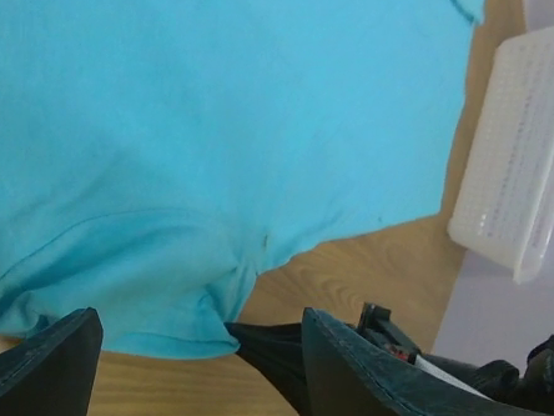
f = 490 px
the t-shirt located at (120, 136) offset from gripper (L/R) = 1.5 inches to the left.
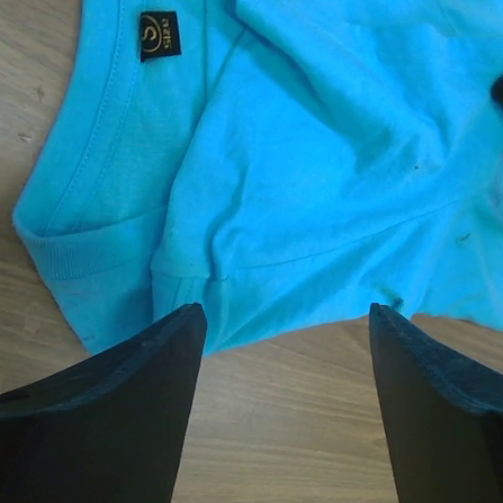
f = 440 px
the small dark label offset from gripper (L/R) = 2.0 inches to the left.
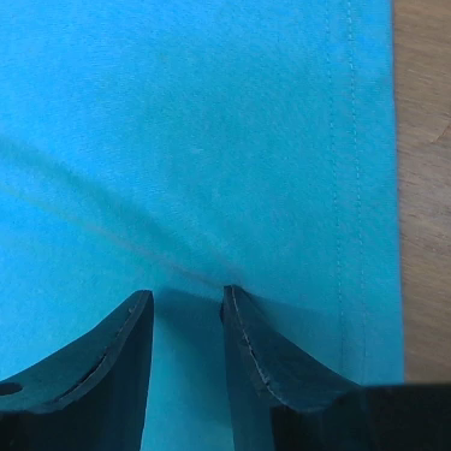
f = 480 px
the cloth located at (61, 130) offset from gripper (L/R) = 1.6 inches to the left.
